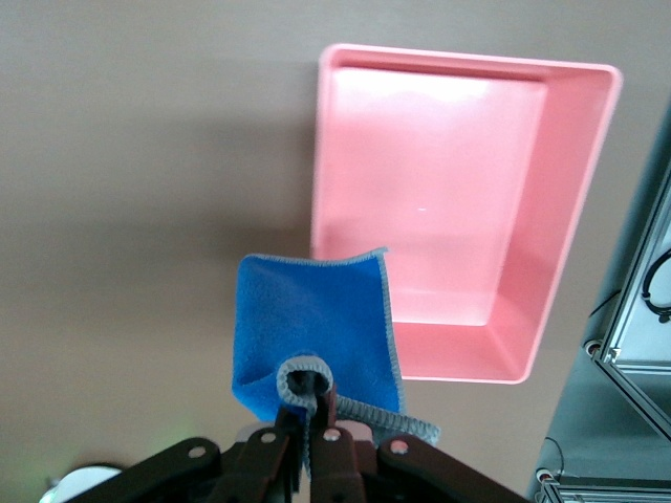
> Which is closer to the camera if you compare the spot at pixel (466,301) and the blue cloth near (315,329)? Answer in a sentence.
In this photo, of the spot at pixel (466,301) and the blue cloth near (315,329), the one closer to the camera is the blue cloth near (315,329).
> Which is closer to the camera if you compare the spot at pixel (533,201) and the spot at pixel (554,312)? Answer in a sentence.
In this photo, of the spot at pixel (533,201) and the spot at pixel (554,312), the one closer to the camera is the spot at pixel (533,201).
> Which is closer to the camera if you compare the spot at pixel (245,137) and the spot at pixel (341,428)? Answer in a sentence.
In this photo, of the spot at pixel (245,137) and the spot at pixel (341,428), the one closer to the camera is the spot at pixel (341,428).
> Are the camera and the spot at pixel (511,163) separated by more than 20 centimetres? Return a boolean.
True
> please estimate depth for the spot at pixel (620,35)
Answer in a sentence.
Along the camera's viewing axis, the spot at pixel (620,35) is 39.9 centimetres out.
